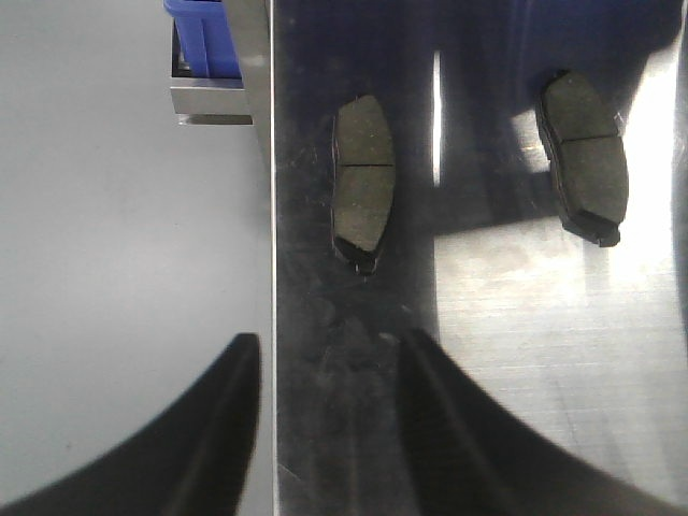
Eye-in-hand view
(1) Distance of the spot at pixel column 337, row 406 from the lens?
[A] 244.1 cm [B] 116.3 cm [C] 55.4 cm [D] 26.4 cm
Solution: D
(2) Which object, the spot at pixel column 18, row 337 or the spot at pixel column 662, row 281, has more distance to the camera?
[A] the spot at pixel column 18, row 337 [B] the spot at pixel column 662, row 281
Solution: A
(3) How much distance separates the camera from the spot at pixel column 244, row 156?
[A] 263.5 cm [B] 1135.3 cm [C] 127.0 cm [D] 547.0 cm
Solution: C
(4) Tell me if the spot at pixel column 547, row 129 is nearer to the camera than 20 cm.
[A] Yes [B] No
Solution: B
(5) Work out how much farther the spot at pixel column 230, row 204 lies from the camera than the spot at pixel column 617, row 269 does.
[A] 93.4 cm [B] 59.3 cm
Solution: A
